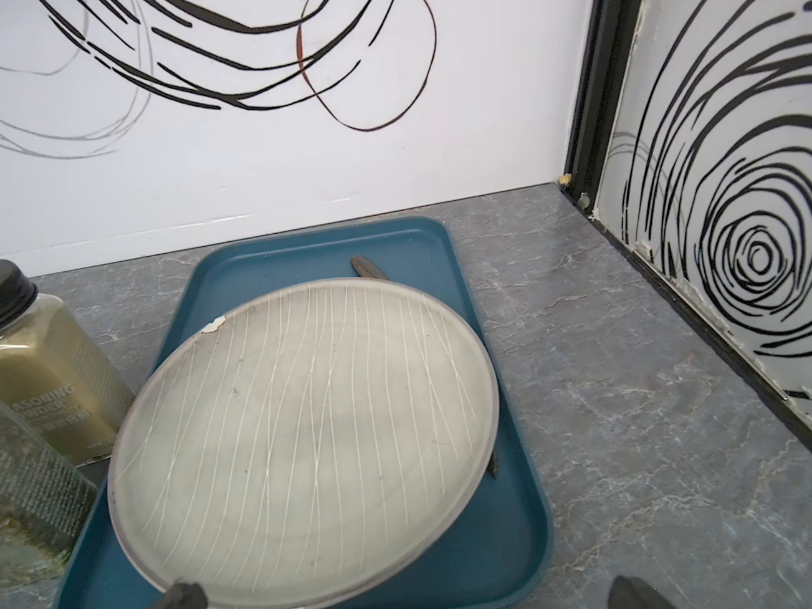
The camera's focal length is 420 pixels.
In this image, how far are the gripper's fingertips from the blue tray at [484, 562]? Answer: 10 centimeters.
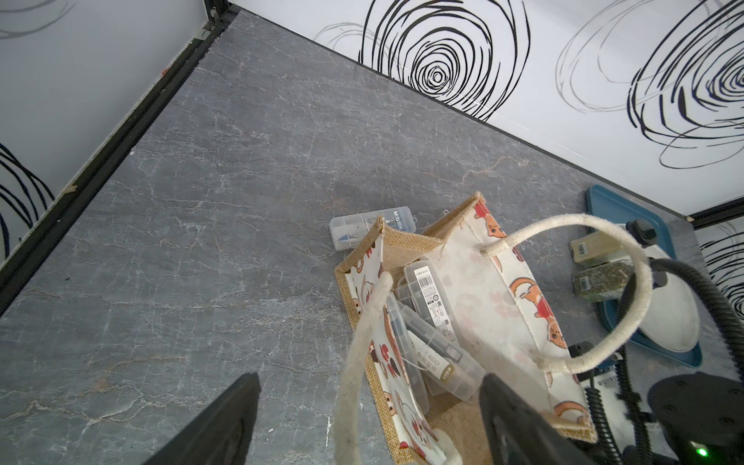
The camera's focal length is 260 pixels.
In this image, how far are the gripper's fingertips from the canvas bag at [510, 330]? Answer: 24 centimeters.
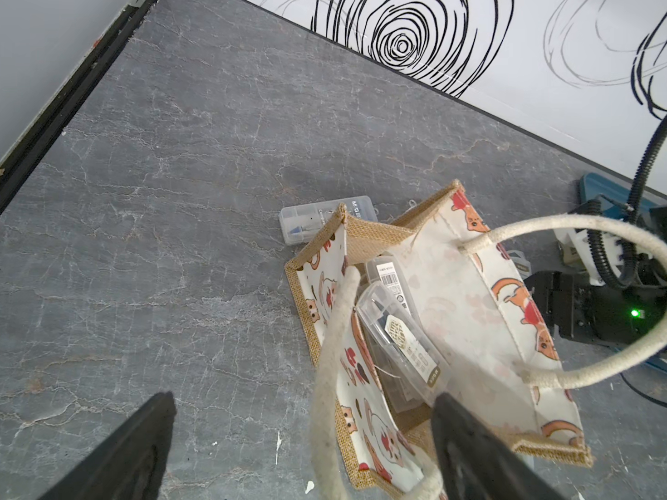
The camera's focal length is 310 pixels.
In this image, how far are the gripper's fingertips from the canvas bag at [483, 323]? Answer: 26 centimeters.
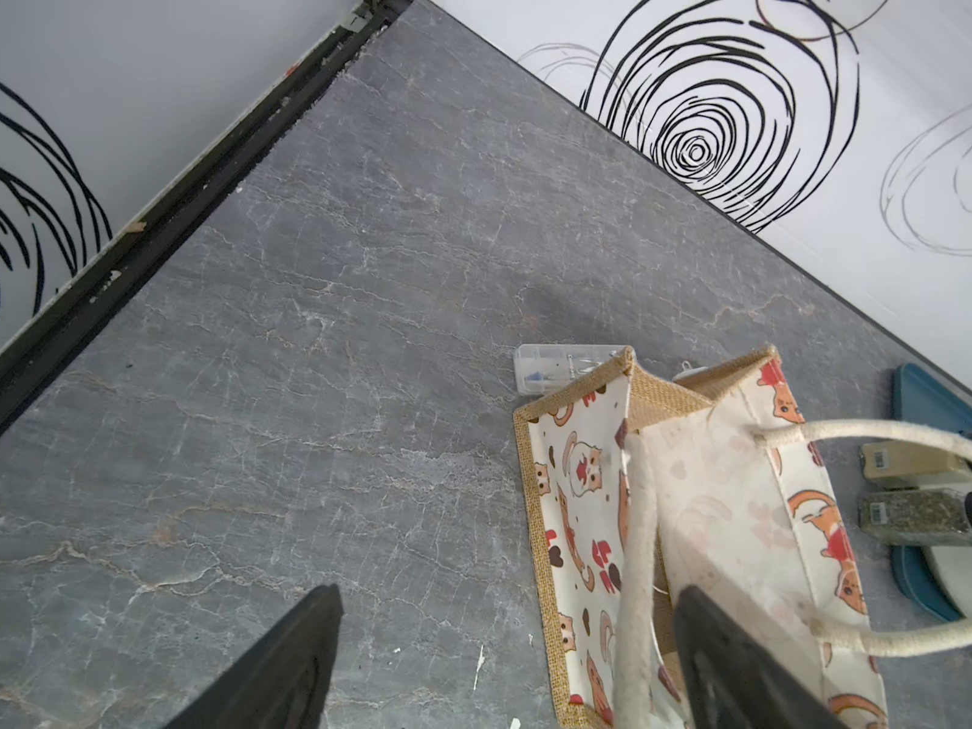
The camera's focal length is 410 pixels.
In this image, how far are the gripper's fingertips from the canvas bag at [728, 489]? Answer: 28 centimeters.
